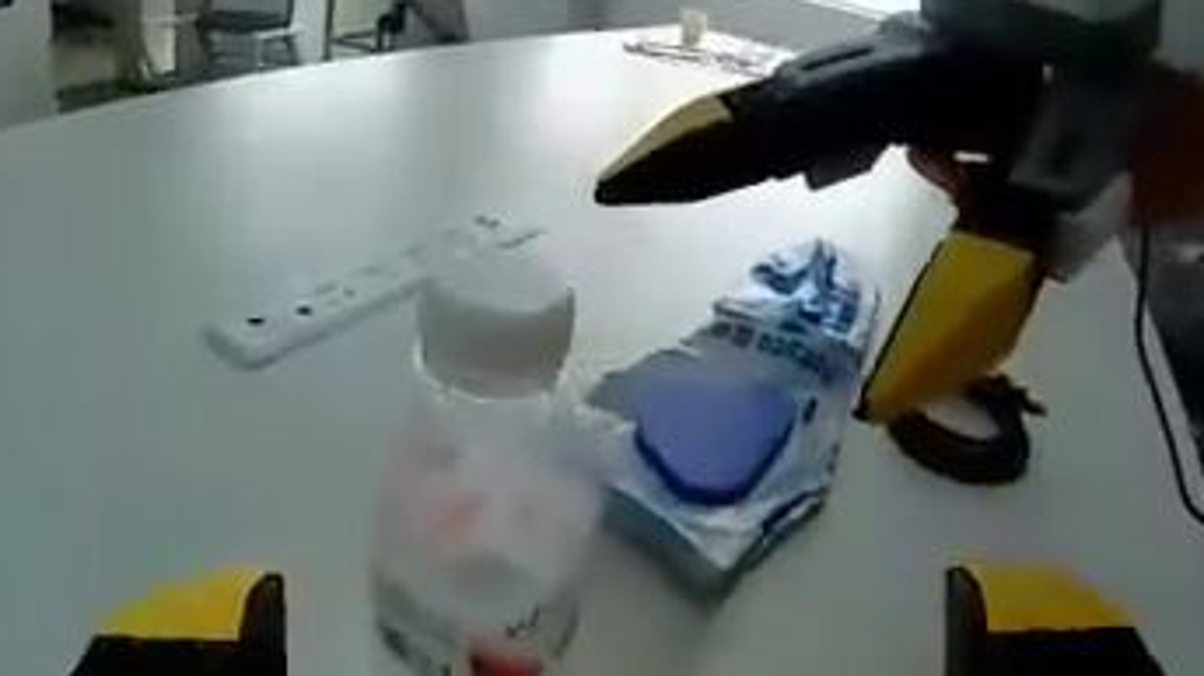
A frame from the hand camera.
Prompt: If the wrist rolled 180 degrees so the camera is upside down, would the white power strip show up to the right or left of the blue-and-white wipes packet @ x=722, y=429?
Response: Right.

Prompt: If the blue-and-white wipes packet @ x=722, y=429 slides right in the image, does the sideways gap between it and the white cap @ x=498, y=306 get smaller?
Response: No.

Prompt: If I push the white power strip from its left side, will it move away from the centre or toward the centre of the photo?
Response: Toward the centre.

